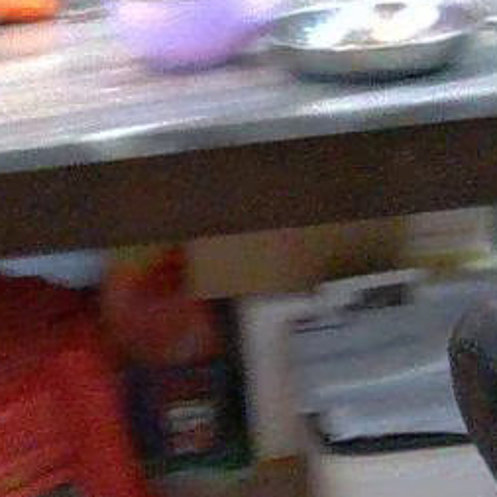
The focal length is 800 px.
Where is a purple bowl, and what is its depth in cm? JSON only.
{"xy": [183, 14], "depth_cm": 56.7}
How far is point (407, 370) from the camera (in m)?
0.954
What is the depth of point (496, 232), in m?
1.145
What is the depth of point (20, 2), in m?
0.865
